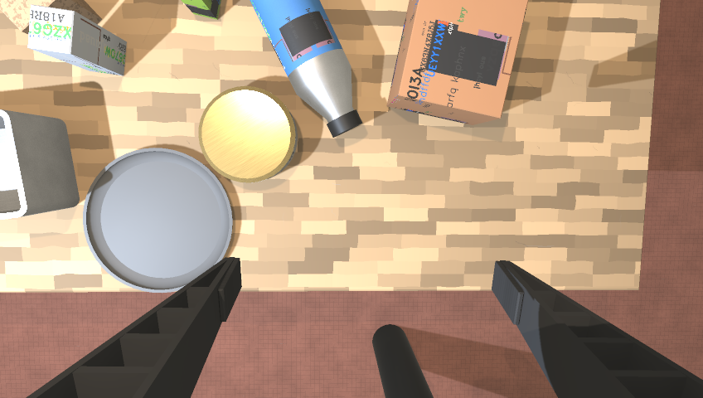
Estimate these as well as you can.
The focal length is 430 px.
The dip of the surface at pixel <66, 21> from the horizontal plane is 0°.
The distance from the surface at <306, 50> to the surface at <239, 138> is 9 centimetres.
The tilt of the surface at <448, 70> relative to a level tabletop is 0°.
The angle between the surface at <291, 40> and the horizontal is 25°.
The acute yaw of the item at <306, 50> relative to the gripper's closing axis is 63°.
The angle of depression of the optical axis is 84°.
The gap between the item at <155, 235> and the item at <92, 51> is 7 centimetres.
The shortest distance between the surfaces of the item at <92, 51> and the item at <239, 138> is 9 centimetres.
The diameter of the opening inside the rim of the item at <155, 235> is 13 centimetres.
